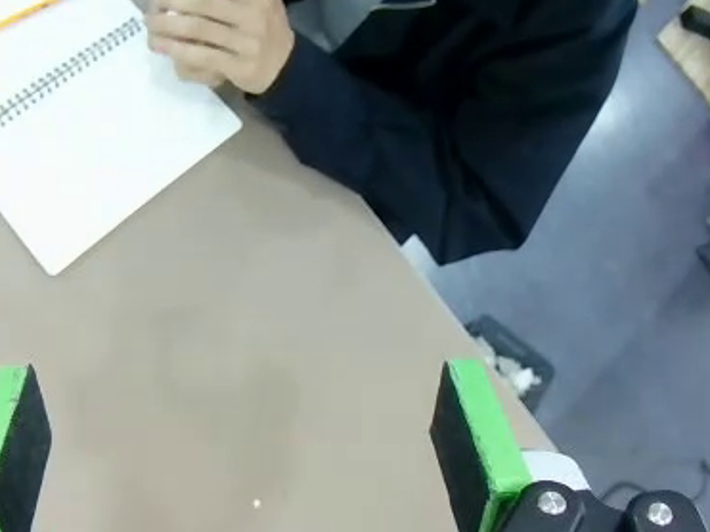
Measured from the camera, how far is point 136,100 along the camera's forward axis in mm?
573

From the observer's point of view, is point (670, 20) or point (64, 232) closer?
point (64, 232)

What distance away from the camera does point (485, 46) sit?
21.65 inches

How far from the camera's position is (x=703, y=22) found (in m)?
1.967

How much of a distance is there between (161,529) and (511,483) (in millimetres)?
473

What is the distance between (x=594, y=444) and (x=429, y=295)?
1.188 metres

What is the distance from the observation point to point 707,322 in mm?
1781

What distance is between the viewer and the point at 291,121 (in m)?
0.552

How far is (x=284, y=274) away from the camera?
577mm

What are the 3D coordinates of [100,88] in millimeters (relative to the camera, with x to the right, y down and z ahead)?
(-221, -153, 566)

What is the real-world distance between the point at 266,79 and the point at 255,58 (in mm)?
28

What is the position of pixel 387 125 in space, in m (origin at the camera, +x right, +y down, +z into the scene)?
(0.028, -0.117, 0.577)

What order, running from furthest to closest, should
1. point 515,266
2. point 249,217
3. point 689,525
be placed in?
point 515,266, point 249,217, point 689,525

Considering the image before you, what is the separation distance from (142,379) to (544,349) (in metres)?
1.253

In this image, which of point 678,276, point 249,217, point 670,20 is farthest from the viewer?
point 670,20

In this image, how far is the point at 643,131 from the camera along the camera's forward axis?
1.860 m

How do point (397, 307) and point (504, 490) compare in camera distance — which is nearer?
point (504, 490)

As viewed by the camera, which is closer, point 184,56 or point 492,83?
point 184,56

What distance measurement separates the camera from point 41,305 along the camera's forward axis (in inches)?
20.40

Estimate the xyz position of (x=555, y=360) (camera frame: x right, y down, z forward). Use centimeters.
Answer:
(48.1, 22.9, 161.8)

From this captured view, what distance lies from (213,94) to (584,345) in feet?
4.294

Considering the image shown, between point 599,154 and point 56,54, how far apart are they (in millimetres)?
1547

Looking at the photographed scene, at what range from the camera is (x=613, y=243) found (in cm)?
174.2
